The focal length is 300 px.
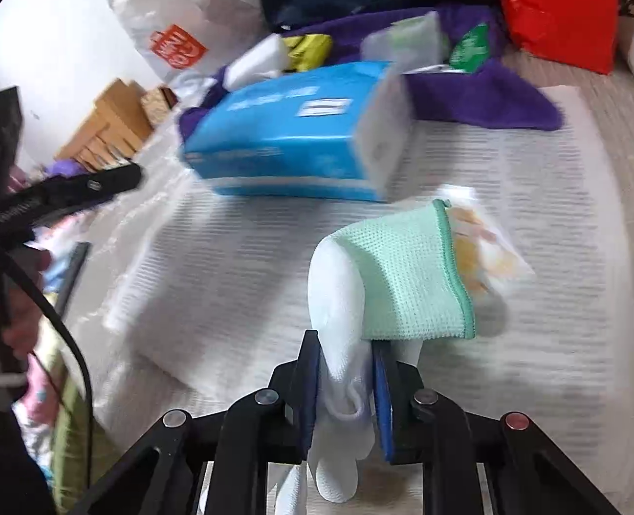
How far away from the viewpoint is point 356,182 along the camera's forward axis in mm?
163

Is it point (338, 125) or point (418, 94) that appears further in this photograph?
point (418, 94)

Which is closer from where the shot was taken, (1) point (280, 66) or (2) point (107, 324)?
(2) point (107, 324)

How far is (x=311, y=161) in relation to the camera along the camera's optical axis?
159 millimetres

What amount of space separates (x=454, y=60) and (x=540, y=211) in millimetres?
157

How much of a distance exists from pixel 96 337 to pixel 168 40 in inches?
18.16

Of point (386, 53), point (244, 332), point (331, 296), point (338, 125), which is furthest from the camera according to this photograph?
point (386, 53)

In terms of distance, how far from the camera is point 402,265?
118mm

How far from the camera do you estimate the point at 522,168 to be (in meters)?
0.14

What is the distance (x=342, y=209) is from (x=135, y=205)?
31.3 centimetres

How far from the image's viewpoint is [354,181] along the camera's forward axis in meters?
0.16

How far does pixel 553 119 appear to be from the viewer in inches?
5.57

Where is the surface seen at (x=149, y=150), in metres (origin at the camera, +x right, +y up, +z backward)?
(-0.304, 0.191, -0.455)

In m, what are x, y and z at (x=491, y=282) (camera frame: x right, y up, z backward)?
(0.081, -0.012, -0.122)

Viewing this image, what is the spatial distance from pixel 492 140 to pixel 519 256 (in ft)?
0.29

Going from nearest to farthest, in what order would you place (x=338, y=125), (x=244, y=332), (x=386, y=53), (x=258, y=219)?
1. (x=338, y=125)
2. (x=244, y=332)
3. (x=258, y=219)
4. (x=386, y=53)

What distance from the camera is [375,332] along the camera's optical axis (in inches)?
4.18

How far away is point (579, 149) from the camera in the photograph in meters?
0.13

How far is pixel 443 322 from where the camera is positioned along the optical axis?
105mm

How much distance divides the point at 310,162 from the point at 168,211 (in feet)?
0.65

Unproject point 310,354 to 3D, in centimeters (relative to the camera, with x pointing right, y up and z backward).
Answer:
(-0.3, -3.3, -9.9)

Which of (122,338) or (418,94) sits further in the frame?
(122,338)

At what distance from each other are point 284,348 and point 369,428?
0.07 meters
